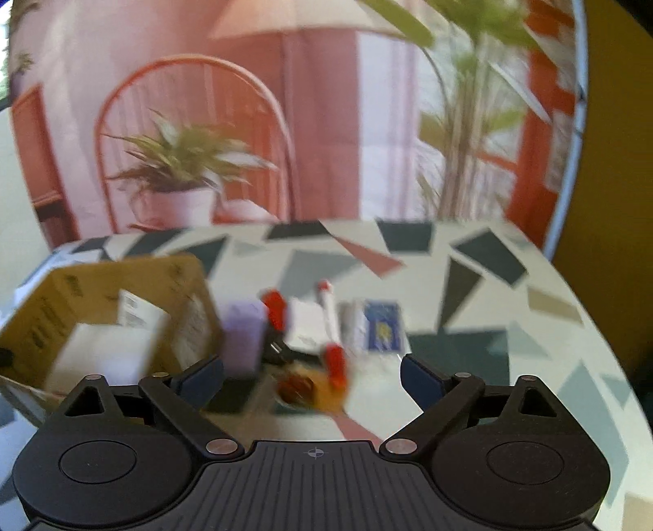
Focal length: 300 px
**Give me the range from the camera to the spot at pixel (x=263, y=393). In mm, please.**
The camera is 258 millimeters from the spot at pixel (x=263, y=393).

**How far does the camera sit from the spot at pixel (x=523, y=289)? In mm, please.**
The depth is 341 millimeters.

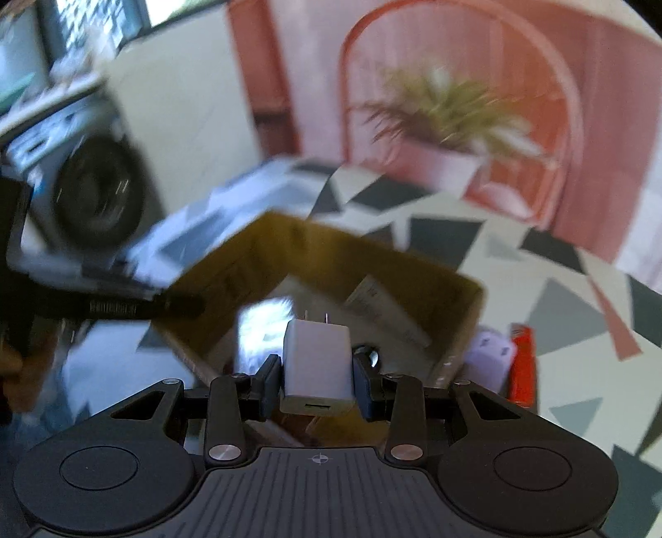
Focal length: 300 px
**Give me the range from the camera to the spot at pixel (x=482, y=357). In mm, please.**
The camera is 234 millimeters from the spot at pixel (x=482, y=357).

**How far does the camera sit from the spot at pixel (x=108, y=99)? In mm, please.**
The depth is 980 millimeters.

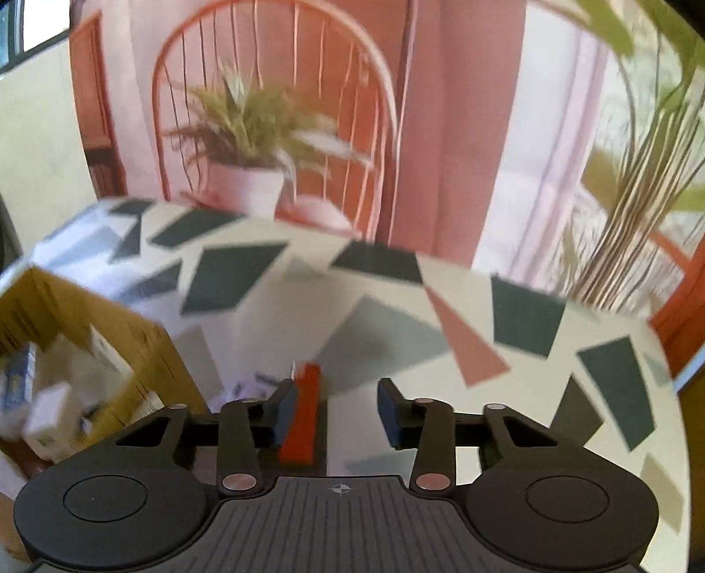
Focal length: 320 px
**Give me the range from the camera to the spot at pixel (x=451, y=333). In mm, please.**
The camera is 307 millimeters from the spot at pixel (x=451, y=333).

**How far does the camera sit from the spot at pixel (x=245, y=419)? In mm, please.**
The depth is 82 millimeters.

